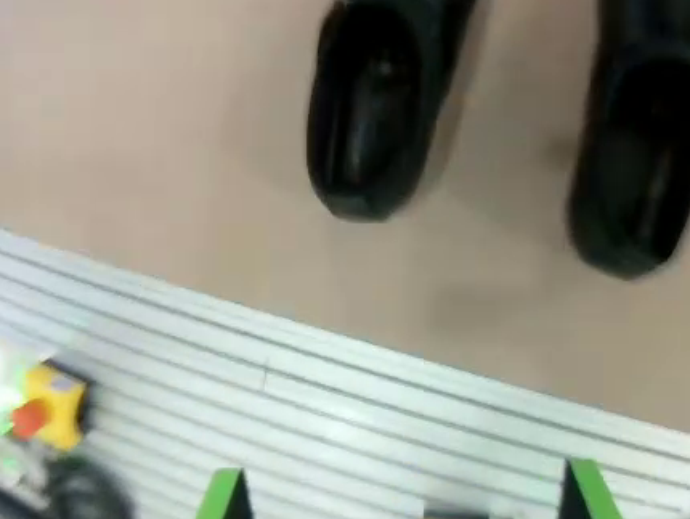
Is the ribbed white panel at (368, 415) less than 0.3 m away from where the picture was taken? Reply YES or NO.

NO

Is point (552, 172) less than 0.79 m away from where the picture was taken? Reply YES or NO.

YES

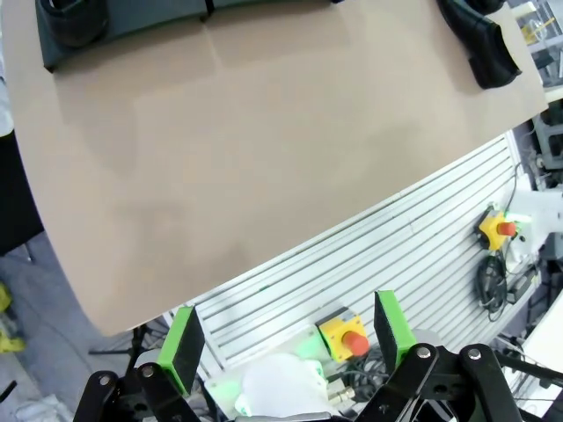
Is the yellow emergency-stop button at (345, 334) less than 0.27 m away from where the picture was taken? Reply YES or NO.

NO

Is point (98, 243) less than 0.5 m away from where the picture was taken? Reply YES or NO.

YES

